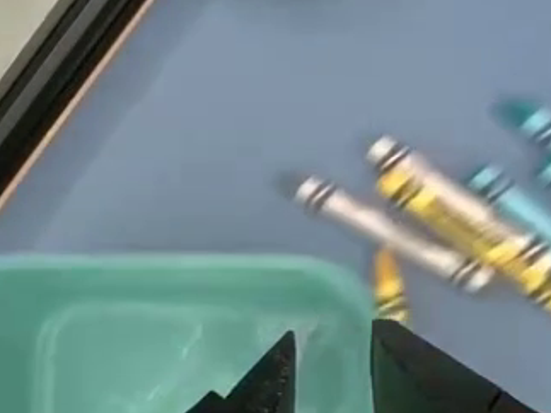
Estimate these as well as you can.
### Give me the range from the camera to the green tray at (84, 357). [centimeters] Roughly is fine.
22

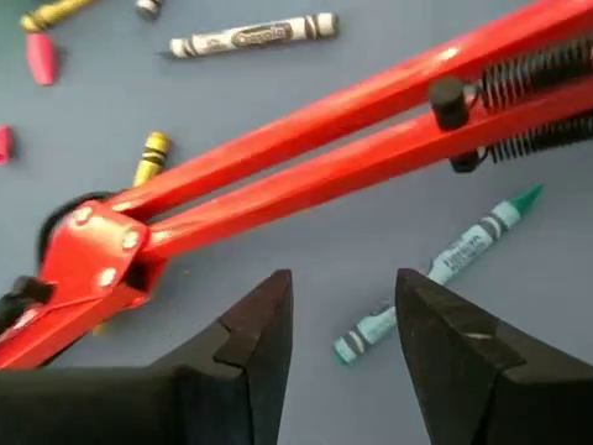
### Give me the range from the camera to point (531, 271). [centimeters] Roughly is fine.
13

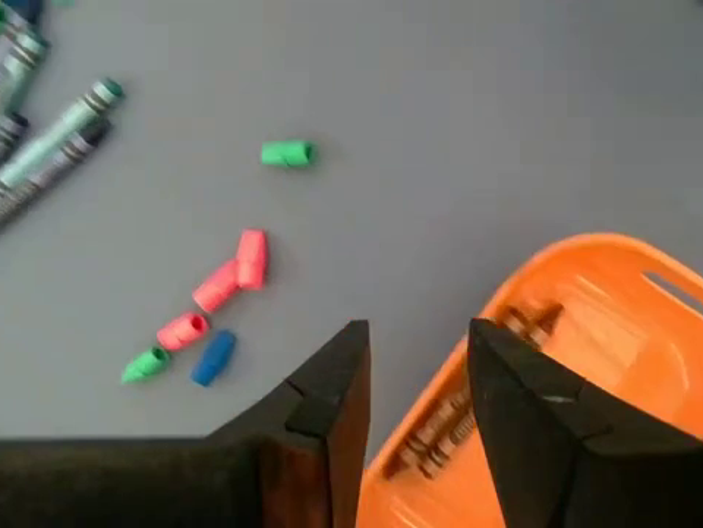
### Give me the range from the camera to the orange bin at (672, 338). [centimeters] Roughly is fine.
18

